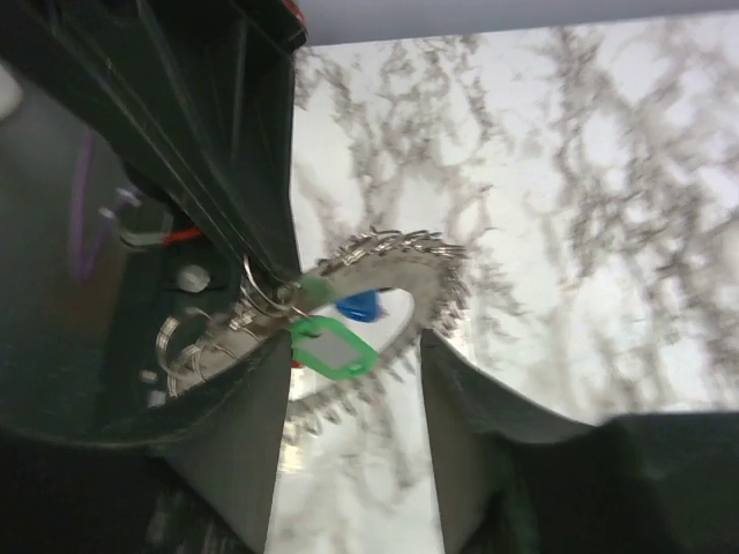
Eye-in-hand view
how far away is the spot at pixel (161, 202) from the camera in this shot
A rough figure will do. Use a full sentence.
Answer:
By my estimate, the spot at pixel (161, 202) is 50 cm from the camera.
From where this photo was taken, how far away is the spot at pixel (299, 504)? A rough figure will do. Use a full sentence.
Answer:
Looking through the camera, the spot at pixel (299, 504) is about 36 cm away.
The spot at pixel (422, 284) — depth? A rough figure will do. Use a full sentence.
Answer:
The photo places the spot at pixel (422, 284) at a depth of 18 cm.
Estimate depth: the spot at pixel (271, 248). A rough figure will do. Use a full sentence.
Answer:
The camera sees the spot at pixel (271, 248) at a depth of 13 cm.
the depth at the spot at pixel (450, 469)? A rough figure will do. Use a full sentence.
Answer:
The spot at pixel (450, 469) sits 9 cm from the camera.
The spot at pixel (23, 92) — depth? A rough figure will do. Use a full sentence.
Answer:
From the viewpoint of this photo, the spot at pixel (23, 92) is 60 cm away.
Give me the depth of the spot at pixel (209, 253). A rough figure will do. Use a full sentence.
Answer:
In camera coordinates, the spot at pixel (209, 253) has a depth of 46 cm.
